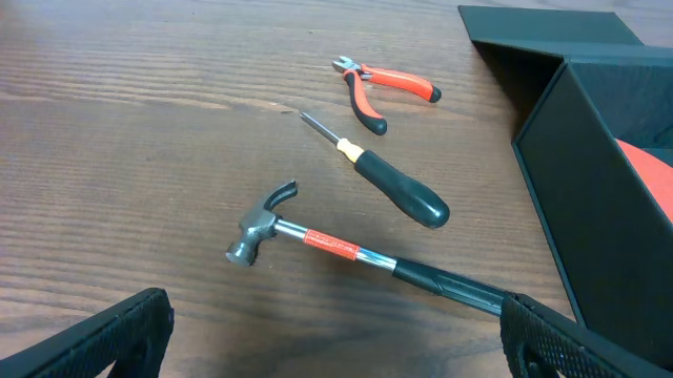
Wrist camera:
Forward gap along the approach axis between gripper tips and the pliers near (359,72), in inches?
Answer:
That'd be 10.5 inches.
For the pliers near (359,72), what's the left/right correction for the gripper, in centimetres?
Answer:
Roughly 1.9 centimetres right for the pliers near (359,72).
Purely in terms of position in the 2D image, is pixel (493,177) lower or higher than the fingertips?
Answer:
Pixel (493,177) is higher in the 2D image.
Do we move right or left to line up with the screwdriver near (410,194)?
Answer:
Right for the screwdriver near (410,194).
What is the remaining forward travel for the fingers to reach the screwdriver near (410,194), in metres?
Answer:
Roughly 0.136 metres.
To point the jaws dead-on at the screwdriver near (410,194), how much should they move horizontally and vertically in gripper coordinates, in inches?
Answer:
Move the gripper 1.9 inches right and 1.3 inches down.
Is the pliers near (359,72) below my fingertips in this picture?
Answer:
No.
